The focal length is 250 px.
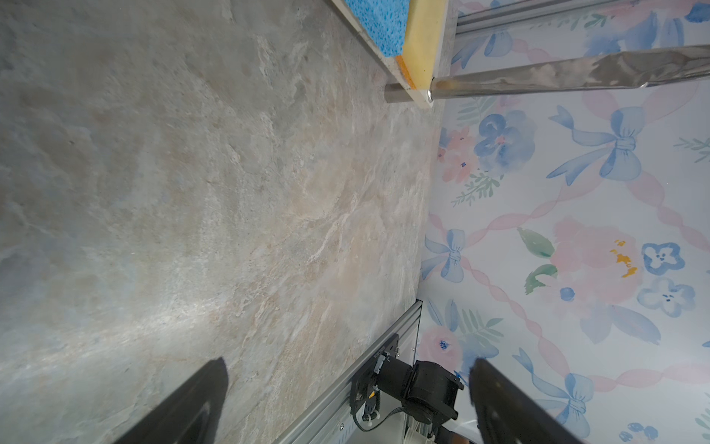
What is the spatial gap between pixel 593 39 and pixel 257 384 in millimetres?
884

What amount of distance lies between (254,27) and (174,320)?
0.209 meters

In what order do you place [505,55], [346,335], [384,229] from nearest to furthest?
[346,335] < [384,229] < [505,55]

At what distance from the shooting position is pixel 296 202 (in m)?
0.257

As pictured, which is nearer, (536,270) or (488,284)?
(536,270)

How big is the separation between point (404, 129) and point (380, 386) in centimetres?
45.8

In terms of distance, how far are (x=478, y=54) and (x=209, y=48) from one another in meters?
0.755

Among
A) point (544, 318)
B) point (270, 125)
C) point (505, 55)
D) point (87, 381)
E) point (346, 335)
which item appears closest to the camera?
point (87, 381)

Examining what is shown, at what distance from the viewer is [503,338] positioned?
0.672m

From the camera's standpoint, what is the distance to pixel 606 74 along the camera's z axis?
10.71 inches

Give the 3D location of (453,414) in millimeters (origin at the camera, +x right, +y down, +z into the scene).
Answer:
(161, 296, 416)

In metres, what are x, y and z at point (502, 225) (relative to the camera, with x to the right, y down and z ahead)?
(0.384, 0.009, 0.674)

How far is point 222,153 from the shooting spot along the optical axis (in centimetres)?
18.4

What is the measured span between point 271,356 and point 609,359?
0.731m

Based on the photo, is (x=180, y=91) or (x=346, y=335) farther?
(x=346, y=335)

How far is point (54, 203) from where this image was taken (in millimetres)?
117

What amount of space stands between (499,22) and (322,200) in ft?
2.286

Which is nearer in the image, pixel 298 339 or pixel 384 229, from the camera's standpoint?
pixel 298 339

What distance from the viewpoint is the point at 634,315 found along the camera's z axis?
0.546 meters

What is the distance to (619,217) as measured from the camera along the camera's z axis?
56.0 cm

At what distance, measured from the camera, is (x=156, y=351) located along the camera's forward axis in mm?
164

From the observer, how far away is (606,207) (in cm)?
57.1

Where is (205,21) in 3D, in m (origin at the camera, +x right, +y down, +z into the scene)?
(-0.096, -0.120, 0.162)
